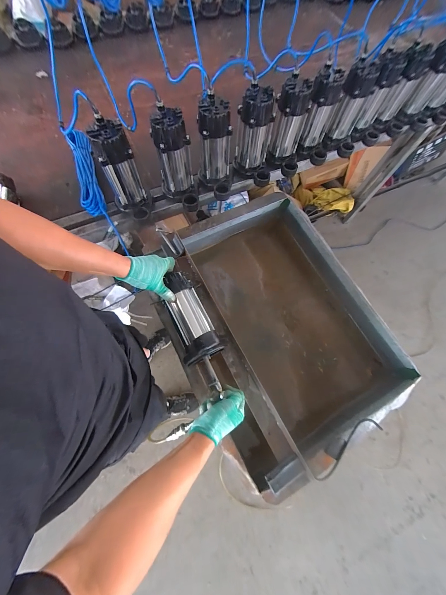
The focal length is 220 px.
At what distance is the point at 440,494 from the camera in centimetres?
114.3

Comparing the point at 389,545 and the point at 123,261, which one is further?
the point at 389,545

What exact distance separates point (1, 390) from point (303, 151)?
102.3cm

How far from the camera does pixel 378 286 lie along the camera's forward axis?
4.816 feet

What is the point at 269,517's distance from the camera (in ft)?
3.557

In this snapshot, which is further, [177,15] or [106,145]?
[177,15]

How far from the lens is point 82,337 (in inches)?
11.76

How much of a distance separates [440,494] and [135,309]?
1962mm

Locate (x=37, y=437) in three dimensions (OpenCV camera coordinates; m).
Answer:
(-0.162, 0.121, 0.191)

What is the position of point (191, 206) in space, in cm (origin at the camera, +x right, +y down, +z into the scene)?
(-10.2, -29.6, 71.5)

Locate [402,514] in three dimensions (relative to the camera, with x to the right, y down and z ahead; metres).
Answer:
(0.904, 1.096, 1.108)

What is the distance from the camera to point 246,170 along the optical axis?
2.558ft

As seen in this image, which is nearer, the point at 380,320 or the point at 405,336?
the point at 380,320

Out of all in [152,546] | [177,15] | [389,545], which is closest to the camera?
[152,546]

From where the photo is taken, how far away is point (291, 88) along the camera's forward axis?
626 millimetres

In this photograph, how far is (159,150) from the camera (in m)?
0.605

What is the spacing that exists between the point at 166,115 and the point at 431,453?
1.954 metres

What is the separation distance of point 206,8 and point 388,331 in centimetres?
161.4

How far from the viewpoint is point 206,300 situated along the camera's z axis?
2.137 ft

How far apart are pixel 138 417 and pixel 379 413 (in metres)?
0.599

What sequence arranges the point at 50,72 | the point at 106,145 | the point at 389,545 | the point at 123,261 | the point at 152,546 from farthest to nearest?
the point at 389,545 > the point at 50,72 > the point at 106,145 > the point at 123,261 > the point at 152,546

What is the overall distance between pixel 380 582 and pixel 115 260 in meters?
1.790

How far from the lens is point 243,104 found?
24.56 inches
